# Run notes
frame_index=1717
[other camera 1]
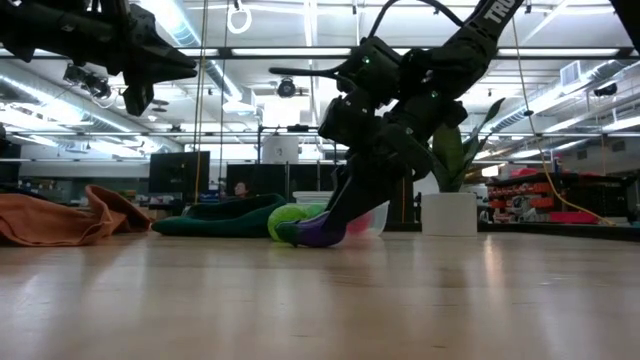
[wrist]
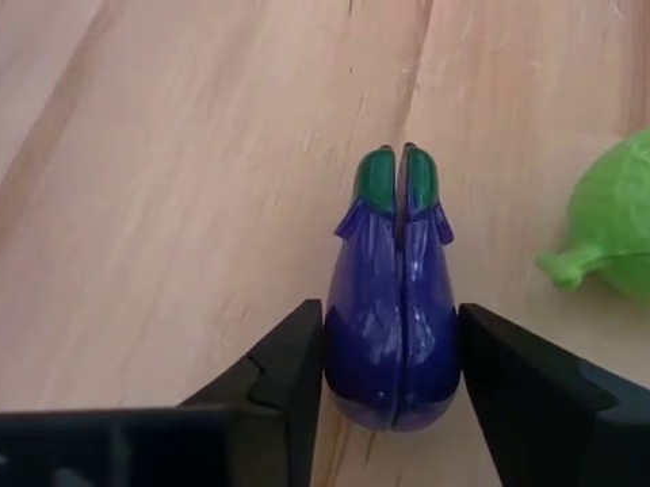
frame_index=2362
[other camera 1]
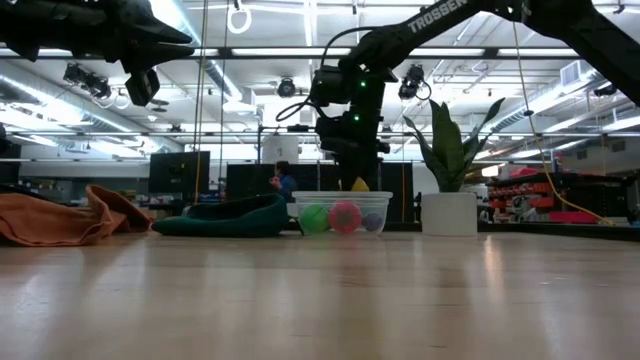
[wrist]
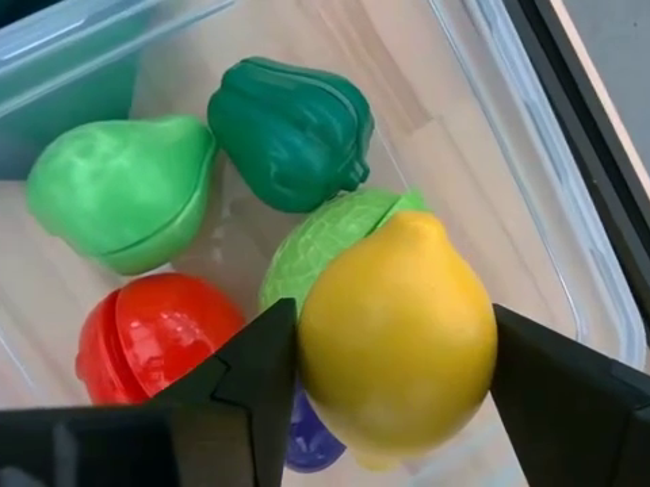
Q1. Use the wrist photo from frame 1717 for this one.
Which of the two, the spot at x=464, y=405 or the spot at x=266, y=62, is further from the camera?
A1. The spot at x=266, y=62.

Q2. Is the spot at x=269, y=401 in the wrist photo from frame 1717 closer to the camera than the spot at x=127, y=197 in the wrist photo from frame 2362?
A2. Yep.

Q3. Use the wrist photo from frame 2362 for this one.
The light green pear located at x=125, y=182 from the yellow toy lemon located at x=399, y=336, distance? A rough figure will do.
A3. Approximately 9 centimetres.

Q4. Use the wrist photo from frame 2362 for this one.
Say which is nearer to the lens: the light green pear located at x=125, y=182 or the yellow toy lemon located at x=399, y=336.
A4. The yellow toy lemon.

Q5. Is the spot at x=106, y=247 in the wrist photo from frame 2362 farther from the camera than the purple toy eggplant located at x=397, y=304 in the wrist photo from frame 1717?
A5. Yep.

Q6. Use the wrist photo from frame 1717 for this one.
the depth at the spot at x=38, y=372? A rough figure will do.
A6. Approximately 14 centimetres.

